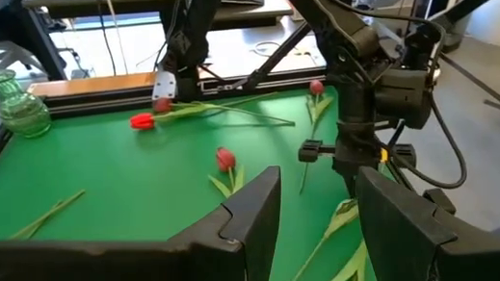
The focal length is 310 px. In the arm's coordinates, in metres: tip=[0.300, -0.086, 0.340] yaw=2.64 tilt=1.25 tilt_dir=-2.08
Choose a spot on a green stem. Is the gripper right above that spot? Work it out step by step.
Green stem: at (321, 242)
Where the gripper would land: below the image
Gap right in the image: about 0.040 m
Gap up in the image: about 0.185 m
Image right, in the arm's axes = (cos(yaw), sin(yaw)) = (cos(2.64), sin(2.64)) = (-0.877, 0.481)
Image up, in the arm's axes = (-sin(yaw), cos(yaw)) = (-0.481, -0.877)
Move = gap right * image right + gap up * image up = 0.040 * (-0.877, 0.481) + 0.185 * (-0.481, -0.877) = (-0.124, -0.143) m
Goal = tip + move = (0.300, -0.086) + (-0.124, -0.143) = (0.176, -0.229) m
Length of the move = sqrt((-0.124)^2 + (-0.143)^2) = 0.189 m
Lined up (within 0.02 m)? 0.189 >= 0.02, so no
